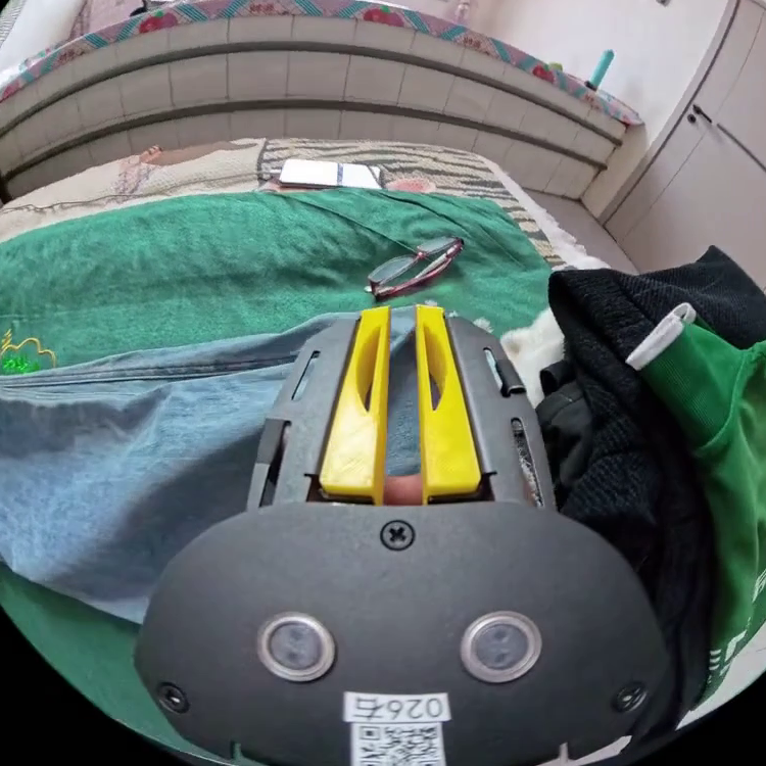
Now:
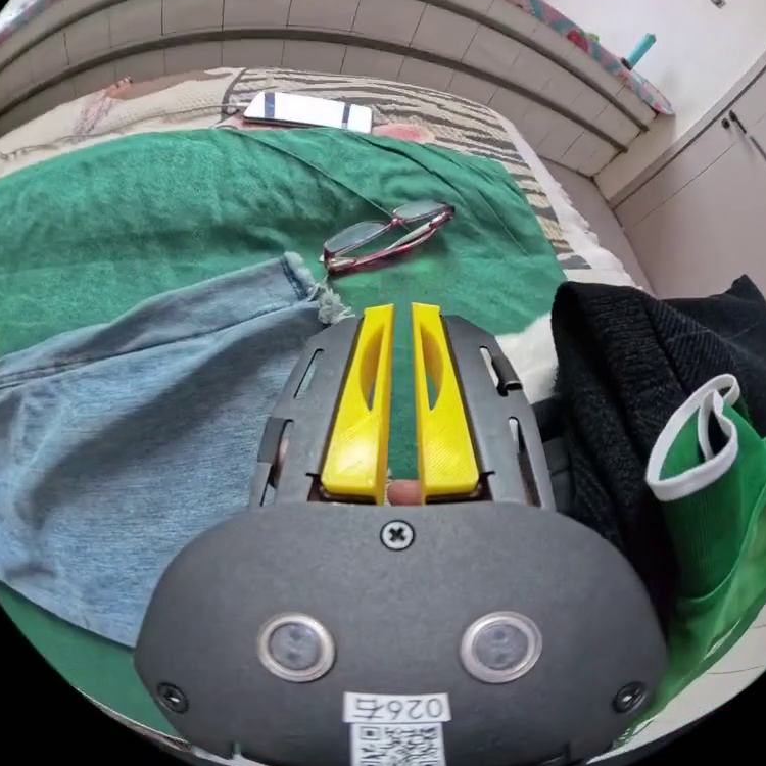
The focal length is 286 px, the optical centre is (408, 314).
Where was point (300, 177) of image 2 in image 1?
[341, 227]
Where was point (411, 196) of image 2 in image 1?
[427, 235]
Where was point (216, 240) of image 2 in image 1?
[281, 279]
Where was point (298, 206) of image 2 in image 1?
[343, 250]
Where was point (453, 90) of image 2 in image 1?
[441, 141]
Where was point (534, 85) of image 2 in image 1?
[511, 123]
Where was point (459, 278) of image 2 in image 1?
[476, 294]
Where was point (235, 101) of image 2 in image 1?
[267, 168]
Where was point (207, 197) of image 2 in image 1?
[269, 246]
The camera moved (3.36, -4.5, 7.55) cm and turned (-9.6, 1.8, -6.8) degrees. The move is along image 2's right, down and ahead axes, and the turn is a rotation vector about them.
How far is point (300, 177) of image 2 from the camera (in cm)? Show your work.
Match in image 1: (341, 227)
Lens distortion: too large to triangulate
Depth by eye ≈ 29.7 cm
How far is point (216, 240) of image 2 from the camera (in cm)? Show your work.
Match in image 1: (281, 279)
Lens distortion: too large to triangulate
Depth by eye ≈ 25.2 cm
